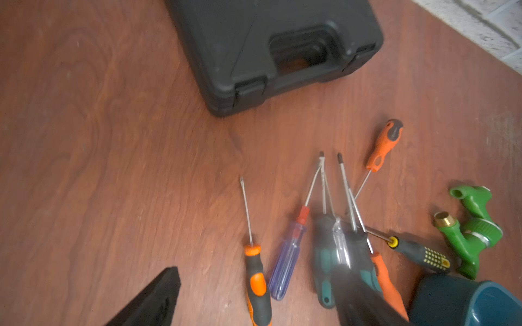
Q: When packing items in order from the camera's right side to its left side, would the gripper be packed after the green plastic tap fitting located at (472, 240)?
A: yes
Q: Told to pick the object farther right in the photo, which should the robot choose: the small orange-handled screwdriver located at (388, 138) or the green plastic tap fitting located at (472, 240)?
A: the green plastic tap fitting
